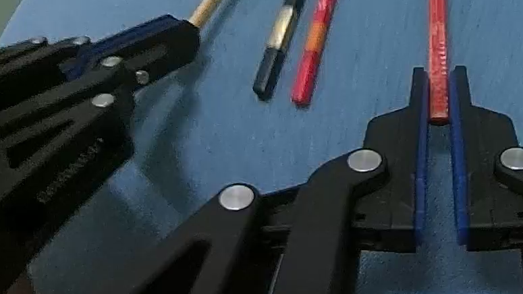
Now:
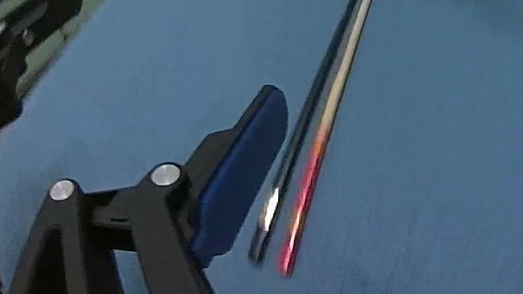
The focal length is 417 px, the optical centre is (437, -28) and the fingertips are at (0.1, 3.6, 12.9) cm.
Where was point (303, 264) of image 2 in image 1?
[324, 91]
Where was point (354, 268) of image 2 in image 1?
[391, 85]
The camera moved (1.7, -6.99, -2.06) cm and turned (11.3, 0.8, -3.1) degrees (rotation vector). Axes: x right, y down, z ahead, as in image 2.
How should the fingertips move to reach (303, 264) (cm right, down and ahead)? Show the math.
Match in image 1: (324, 91)
Lens distortion: too large to triangulate
Estimated depth ≈ 15.3 cm
Right of the camera ≈ -6.3 cm
Down from the camera ≈ 13.8 cm
From the fingertips = (right, down, depth) - fingertips = (-6.3, 13.8, 15.3) - (0.1, 3.6, 12.9) = (-6.4, 10.2, 2.4) cm
Between the fingers? no
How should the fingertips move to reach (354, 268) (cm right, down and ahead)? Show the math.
Match in image 1: (391, 85)
Lens distortion: too large to triangulate
Estimated depth ≈ 15.2 cm
Right of the camera ≈ -3.8 cm
Down from the camera ≈ 13.5 cm
From the fingertips = (right, down, depth) - fingertips = (-3.8, 13.5, 15.2) - (0.1, 3.6, 12.9) = (-3.9, 9.9, 2.3) cm
Between the fingers? no
